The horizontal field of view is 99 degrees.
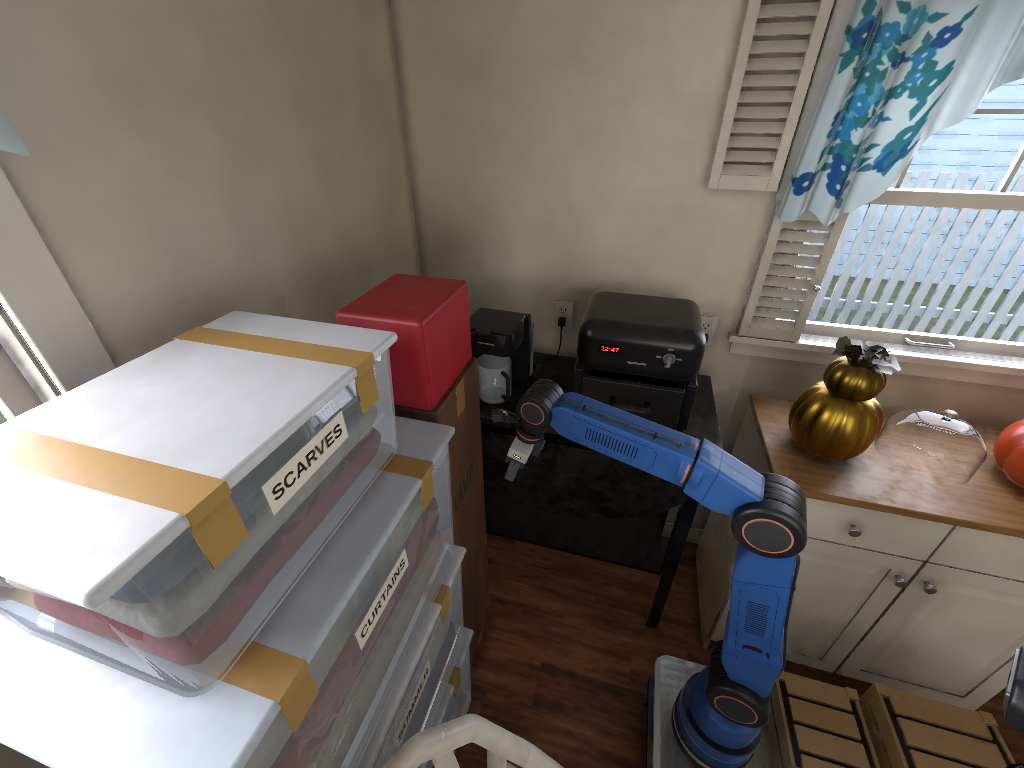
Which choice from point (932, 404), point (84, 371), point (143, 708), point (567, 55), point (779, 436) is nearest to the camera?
point (143, 708)

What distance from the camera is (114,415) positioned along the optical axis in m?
0.555

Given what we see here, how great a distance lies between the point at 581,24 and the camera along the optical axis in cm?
123.4

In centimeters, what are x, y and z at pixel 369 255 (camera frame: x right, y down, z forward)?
(-46.8, -42.2, 143.1)

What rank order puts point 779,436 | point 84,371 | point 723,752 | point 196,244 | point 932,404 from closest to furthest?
1. point 84,371
2. point 196,244
3. point 723,752
4. point 779,436
5. point 932,404

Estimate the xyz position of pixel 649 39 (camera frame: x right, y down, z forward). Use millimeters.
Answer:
(382, -957, 1210)

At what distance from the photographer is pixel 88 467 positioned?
0.475 m

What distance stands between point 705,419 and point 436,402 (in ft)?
3.010

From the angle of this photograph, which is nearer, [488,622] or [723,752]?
[723,752]

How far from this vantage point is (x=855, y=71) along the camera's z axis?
107.0 centimetres

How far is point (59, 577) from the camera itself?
0.365 m

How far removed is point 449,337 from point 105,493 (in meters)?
0.657

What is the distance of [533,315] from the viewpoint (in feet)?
5.746

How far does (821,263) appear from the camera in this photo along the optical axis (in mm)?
1341

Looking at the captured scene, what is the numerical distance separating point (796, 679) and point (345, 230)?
1.877m

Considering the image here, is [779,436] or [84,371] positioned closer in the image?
[84,371]

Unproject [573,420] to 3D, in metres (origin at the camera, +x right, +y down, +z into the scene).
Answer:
(0.127, 0.076, 0.902)

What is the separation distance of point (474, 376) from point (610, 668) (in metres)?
1.302

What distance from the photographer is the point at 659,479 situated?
4.308ft

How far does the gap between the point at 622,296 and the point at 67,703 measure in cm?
142.4

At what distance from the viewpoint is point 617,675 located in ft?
5.405

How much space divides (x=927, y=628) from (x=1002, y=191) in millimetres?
1302

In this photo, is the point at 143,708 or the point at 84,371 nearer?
the point at 143,708
